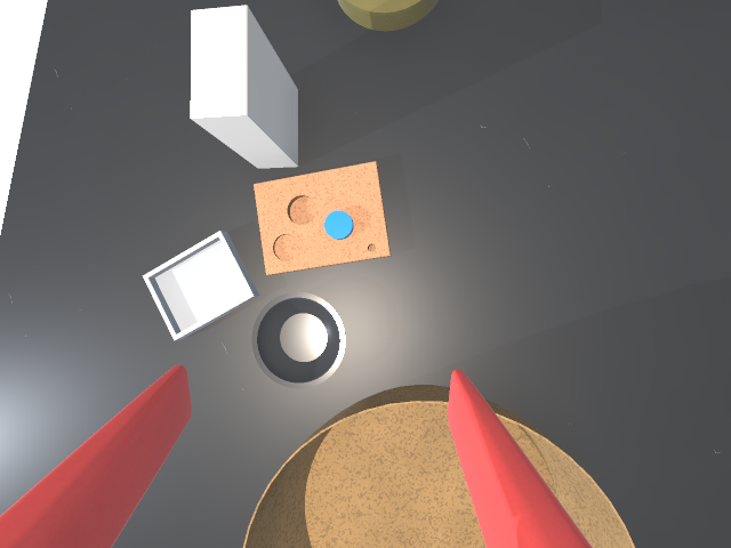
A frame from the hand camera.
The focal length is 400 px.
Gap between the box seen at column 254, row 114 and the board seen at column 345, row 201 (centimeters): 1.0
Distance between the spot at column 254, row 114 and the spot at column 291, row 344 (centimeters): 18.8
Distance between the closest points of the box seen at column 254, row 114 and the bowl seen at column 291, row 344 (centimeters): 11.1
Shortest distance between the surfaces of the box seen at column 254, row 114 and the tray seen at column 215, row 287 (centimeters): 6.4
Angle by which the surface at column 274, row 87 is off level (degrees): 90
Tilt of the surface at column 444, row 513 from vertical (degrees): 90
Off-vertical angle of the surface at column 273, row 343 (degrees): 55
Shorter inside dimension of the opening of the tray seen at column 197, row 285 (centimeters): 5.7
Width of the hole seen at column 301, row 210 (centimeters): 2.6
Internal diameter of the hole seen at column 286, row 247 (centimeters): 2.4
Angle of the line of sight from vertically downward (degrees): 7
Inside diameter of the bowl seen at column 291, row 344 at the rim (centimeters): 7.1
